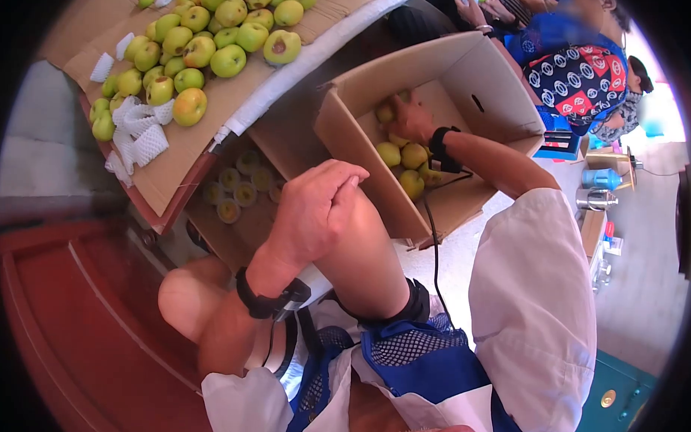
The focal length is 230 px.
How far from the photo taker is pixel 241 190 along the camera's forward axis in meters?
0.69

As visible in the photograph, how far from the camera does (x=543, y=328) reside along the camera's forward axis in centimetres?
10.9

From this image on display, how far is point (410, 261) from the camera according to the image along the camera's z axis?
822 mm

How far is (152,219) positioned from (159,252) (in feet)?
1.36

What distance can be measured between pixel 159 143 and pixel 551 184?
630mm

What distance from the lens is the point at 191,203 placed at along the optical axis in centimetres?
65.5

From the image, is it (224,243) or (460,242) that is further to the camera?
(460,242)

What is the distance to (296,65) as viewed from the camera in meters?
0.35

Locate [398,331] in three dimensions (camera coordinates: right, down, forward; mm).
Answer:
(75, 162, 288)

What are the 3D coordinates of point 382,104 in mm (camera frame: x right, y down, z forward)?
(87, -263, 491)

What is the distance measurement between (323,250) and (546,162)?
1.52m

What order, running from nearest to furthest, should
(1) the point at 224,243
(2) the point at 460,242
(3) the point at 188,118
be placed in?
(3) the point at 188,118
(1) the point at 224,243
(2) the point at 460,242

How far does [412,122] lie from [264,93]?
28.3cm

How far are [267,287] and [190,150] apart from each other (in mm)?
289

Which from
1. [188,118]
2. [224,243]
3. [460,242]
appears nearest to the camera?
[188,118]

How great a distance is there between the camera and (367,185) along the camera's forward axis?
1.074 ft

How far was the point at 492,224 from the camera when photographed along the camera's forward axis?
0.29m

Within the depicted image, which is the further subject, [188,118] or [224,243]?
[224,243]

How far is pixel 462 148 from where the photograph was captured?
0.34 metres

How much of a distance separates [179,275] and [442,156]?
0.51 meters

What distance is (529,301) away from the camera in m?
0.14

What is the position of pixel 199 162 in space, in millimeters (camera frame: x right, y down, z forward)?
(-261, -97, 344)
